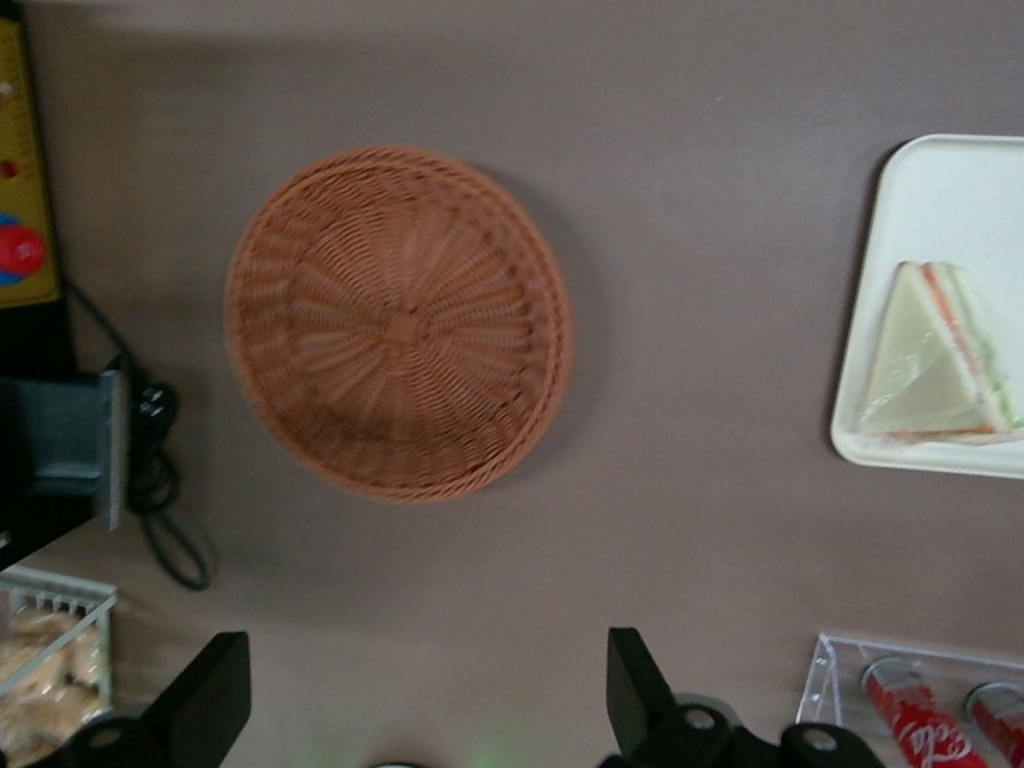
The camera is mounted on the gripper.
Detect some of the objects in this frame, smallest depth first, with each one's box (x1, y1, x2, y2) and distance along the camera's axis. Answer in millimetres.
1. white tray: [830, 134, 1024, 478]; 478 mm
2. red soda can: [862, 658, 987, 768]; 502 mm
3. wrapped sandwich: [858, 262, 1024, 445]; 508 mm
4. round wicker basket: [226, 146, 571, 501]; 543 mm
5. packaged bread: [8, 608, 78, 638]; 651 mm
6. white plastic basket: [0, 566, 117, 709]; 662 mm
7. packaged bread: [69, 626, 107, 686]; 672 mm

